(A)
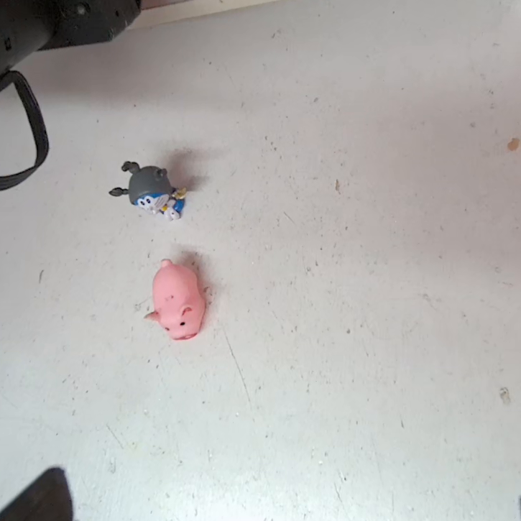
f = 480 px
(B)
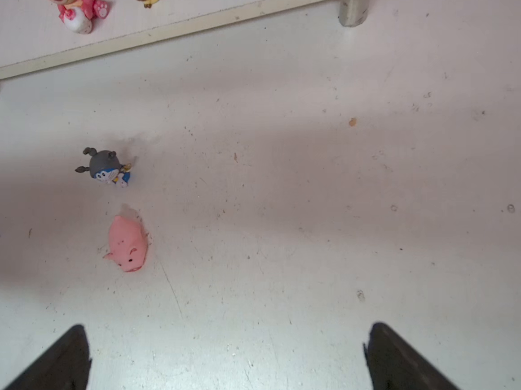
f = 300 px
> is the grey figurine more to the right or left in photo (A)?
left
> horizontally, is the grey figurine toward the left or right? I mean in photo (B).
left
